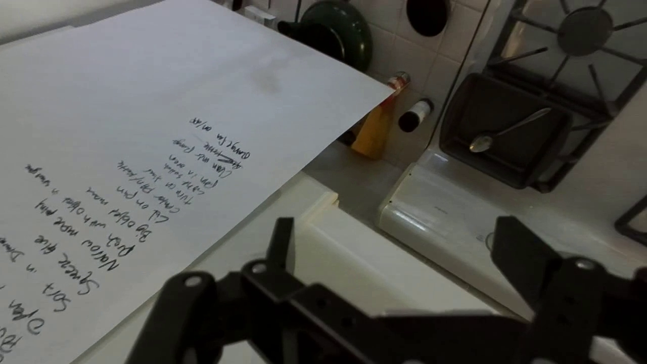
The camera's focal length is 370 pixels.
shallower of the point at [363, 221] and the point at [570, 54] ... The point at [570, 54].
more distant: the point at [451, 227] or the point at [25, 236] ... The point at [451, 227].
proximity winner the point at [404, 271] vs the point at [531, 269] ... The point at [531, 269].
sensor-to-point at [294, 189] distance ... 0.573 m.
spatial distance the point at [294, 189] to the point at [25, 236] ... 0.348 m.
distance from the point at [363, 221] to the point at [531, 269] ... 0.857 m.
